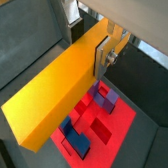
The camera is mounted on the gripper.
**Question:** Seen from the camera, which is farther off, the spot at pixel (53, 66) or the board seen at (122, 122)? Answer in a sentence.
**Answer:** Comparing the spot at pixel (53, 66) with the board seen at (122, 122), the object at greater depth is the board seen at (122, 122).

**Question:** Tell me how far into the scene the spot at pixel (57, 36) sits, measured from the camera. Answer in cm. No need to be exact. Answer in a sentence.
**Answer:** Looking through the camera, the spot at pixel (57, 36) is about 55 cm away.

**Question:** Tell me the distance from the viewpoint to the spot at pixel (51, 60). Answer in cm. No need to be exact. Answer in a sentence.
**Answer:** From where the picture was taken, the spot at pixel (51, 60) is about 50 cm away.

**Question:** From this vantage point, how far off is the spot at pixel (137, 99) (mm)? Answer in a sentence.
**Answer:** Measured from the camera, the spot at pixel (137, 99) is 408 mm away.

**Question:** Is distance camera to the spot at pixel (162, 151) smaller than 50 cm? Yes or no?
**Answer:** yes

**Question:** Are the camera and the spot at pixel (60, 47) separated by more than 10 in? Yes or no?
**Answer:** yes

